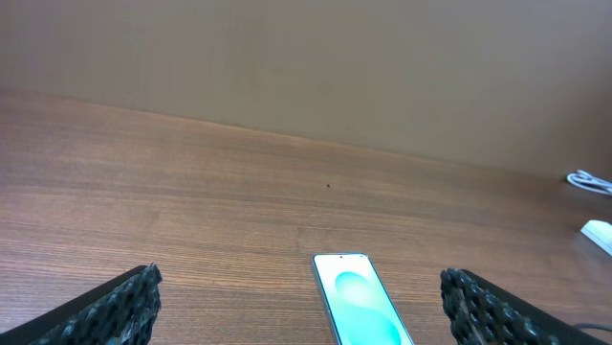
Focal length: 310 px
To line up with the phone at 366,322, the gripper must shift right.
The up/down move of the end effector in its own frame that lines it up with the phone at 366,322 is 0.176 m down.
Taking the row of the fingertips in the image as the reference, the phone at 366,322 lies below it.
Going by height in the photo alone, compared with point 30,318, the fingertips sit higher.
